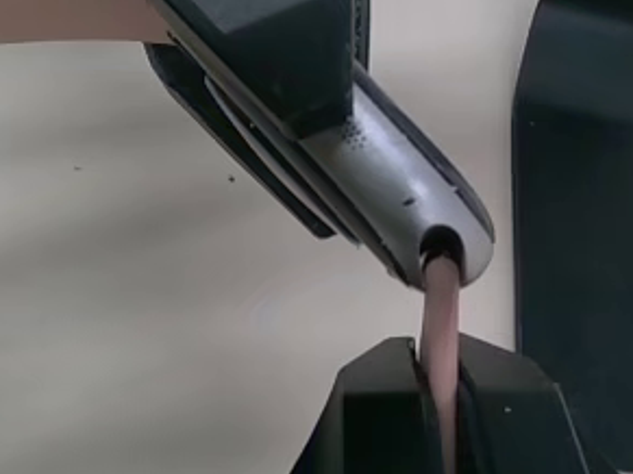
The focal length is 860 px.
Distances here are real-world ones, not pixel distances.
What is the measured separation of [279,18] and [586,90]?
0.574 ft

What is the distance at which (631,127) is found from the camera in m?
0.228

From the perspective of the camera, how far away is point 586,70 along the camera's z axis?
23.0 centimetres

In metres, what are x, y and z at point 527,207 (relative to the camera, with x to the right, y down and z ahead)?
(0.052, -0.007, 0.208)

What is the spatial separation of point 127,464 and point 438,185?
10.4 centimetres

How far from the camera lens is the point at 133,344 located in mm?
169

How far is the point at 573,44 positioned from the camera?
9.12 inches

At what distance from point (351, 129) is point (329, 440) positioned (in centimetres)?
2.8

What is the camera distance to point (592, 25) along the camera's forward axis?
0.234 metres

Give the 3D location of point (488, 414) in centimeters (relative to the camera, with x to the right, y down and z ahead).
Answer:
(1.4, 1.5, 7.1)

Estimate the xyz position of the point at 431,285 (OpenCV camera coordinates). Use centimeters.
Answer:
(1.1, 0.5, 8.2)

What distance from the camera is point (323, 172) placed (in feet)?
0.263

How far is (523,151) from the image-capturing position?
216mm

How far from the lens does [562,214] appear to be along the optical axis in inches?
8.25

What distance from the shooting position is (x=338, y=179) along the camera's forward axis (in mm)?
80
